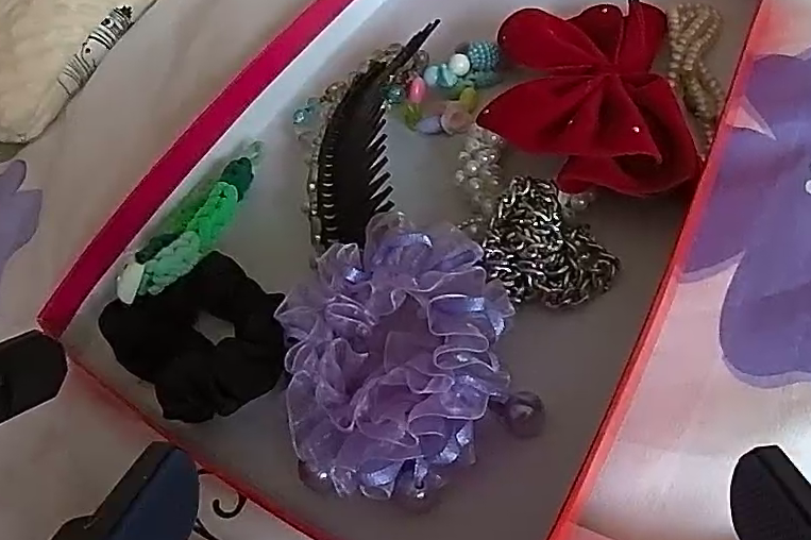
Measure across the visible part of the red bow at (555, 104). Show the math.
Physical size ≈ 6.7 cm
Opposite edges: (481, 112), (675, 93)
Size in the image = √((675 - 481)² + (112 - 93)²) = 195 px
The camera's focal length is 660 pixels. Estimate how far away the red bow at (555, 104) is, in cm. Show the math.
Distance from the camera = focal length × physical size / size in the image = 660 × 6.7 / 195 = 22.7 cm
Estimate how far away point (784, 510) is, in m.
0.09
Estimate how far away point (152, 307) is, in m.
0.22
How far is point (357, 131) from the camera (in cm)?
24.7
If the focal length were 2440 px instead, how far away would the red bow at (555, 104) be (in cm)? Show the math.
Distance from the camera = focal length × physical size / size in the image = 2440 × 6.7 / 195 = 83.8 cm
